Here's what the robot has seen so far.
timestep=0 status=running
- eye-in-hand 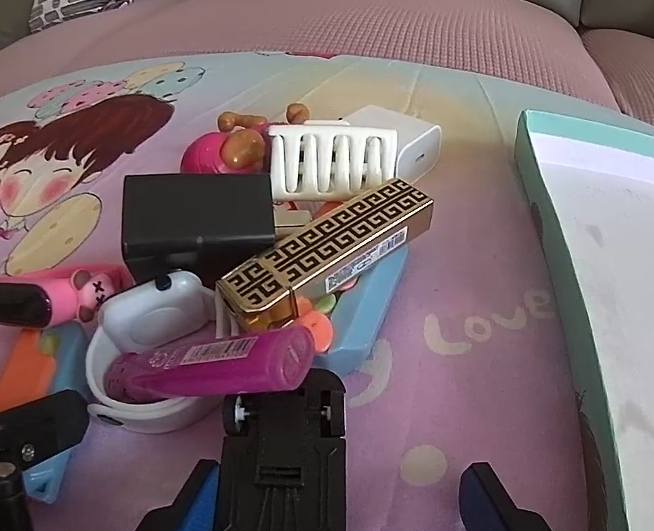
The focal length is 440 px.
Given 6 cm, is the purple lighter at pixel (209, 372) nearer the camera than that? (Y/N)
N

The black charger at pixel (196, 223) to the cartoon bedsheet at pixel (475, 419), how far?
I'd say 10.9 cm.

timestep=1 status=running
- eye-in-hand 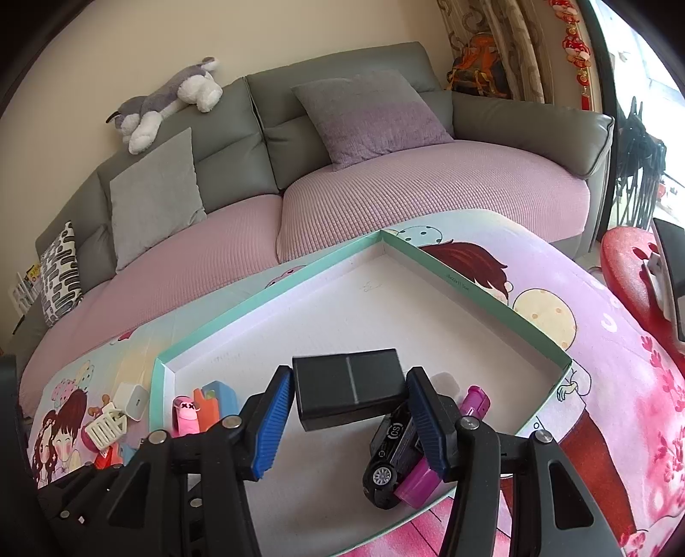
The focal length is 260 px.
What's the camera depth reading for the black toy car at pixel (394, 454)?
Estimated at 11.4 cm.

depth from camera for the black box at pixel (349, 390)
About 10.3 cm.

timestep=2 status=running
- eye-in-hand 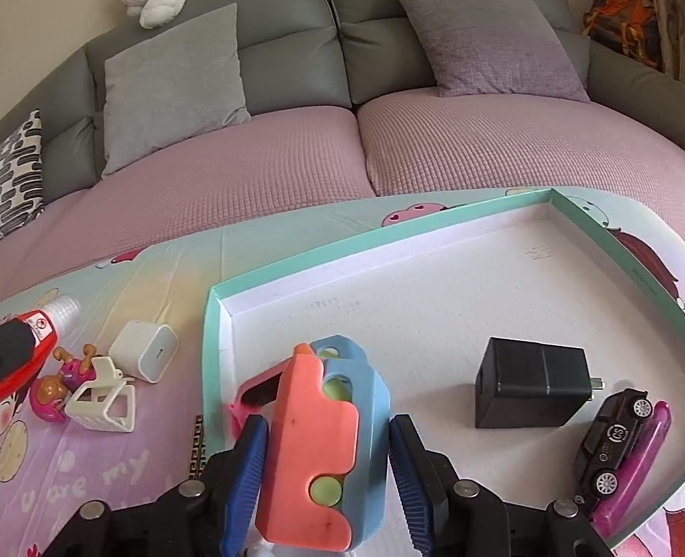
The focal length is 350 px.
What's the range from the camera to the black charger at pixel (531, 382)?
Around 12.5 cm.

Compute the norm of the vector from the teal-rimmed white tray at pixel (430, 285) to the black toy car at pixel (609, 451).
Somewhere around 15.5 cm.

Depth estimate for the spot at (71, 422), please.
Roughly 19.6 cm.

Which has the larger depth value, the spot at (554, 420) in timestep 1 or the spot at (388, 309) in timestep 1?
The spot at (388, 309) in timestep 1 is further.

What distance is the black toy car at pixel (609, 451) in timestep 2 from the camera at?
Looks like 10.3 cm.

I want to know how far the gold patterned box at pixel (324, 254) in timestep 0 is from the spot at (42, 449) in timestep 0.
They're about 10.6 cm apart.

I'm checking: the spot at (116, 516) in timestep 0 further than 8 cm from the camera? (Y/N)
Y

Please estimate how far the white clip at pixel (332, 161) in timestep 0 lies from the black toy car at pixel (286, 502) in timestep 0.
Close to 12.6 cm.

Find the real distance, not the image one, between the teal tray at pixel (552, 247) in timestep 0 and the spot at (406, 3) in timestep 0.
They're about 48.2 cm apart.

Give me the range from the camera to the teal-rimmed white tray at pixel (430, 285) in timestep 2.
That's 23.1 cm.

